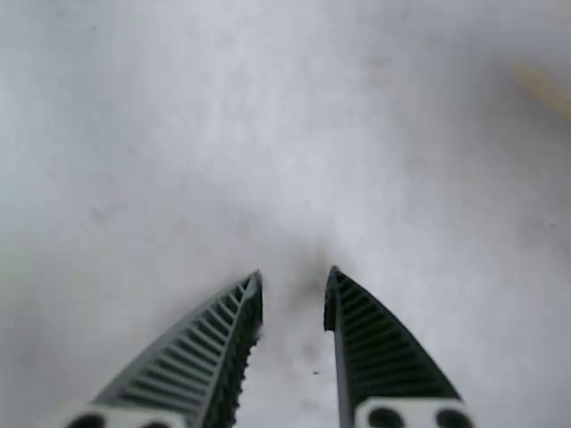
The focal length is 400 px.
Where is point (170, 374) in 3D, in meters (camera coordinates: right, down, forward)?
(-0.025, 0.035, 0.090)

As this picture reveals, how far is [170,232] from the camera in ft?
0.461

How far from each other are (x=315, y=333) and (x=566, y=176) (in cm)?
9.1

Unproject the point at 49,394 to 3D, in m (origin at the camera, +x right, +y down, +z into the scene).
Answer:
(-0.091, 0.069, 0.156)

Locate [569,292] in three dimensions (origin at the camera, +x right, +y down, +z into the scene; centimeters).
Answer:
(8.6, 2.3, 12.2)

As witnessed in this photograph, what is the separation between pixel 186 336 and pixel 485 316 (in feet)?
0.302

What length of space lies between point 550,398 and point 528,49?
0.107 metres

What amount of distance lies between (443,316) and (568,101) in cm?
7.4

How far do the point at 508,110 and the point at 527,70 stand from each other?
0.012 metres

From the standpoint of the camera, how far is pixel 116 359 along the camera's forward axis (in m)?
0.149

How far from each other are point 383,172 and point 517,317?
0.202ft

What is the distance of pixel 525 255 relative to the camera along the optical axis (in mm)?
124

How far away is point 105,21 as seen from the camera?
0.448 ft

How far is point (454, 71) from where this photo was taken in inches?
4.77

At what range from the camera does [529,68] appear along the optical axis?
0.118m

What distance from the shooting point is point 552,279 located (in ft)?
0.405

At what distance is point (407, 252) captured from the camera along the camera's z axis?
129 millimetres

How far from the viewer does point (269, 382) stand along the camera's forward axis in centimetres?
14.1
